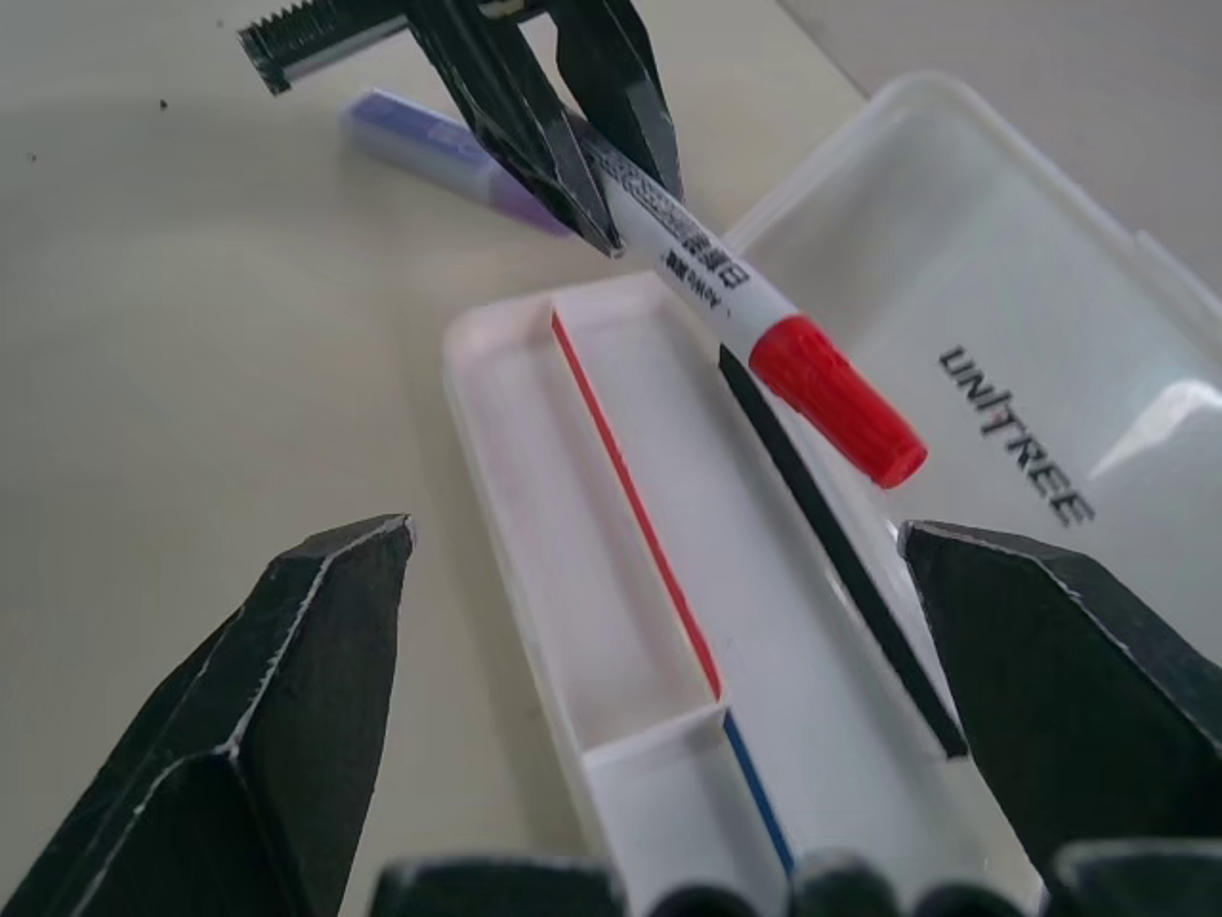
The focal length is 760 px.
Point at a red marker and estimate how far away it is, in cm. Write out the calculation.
Pixel: (753, 319)
Endpoints: (714, 333), (764, 280)
Size in the image = √((764 - 714)² + (333 - 280)²) = 73 px
Real size ≈ 1.5 cm
Depth = focal length · real size / size in the image = 760 · 1.5 / 73 = 15.6 cm
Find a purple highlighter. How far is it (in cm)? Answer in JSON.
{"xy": [413, 138], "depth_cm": 28.4}
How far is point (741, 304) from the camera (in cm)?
15.5
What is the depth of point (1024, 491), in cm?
17.5
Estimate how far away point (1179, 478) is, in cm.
15.6
